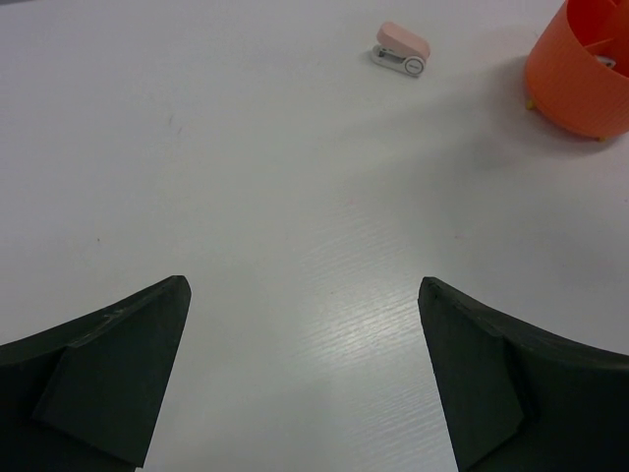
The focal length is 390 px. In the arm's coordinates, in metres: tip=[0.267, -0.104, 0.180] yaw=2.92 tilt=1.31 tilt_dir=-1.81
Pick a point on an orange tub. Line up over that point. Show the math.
Orange tub: pixel (580, 92)
Going straight down, the gripper lands at: (292, 352)
Error right in the picture ≈ 0.279 m
Error up in the picture ≈ 0.245 m
Picture right, in the arm's axes = (cos(yaw), sin(yaw)) = (cos(2.92), sin(2.92)) = (-0.976, 0.220)
Picture up, in the arm's axes = (-sin(yaw), cos(yaw)) = (-0.220, -0.976)
Move = error right × picture right + error up × picture up = 0.279 × (-0.976, 0.220) + 0.245 × (-0.220, -0.976) = (-0.326, -0.178) m
Target = tip + move = (0.267, -0.104) + (-0.326, -0.178) = (-0.059, -0.282) m
Length of the move = √((-0.326)² + (-0.178)²) = 0.371 m
Already lined up (within 0.02 m)? 0.371 ≥ 0.02, so no
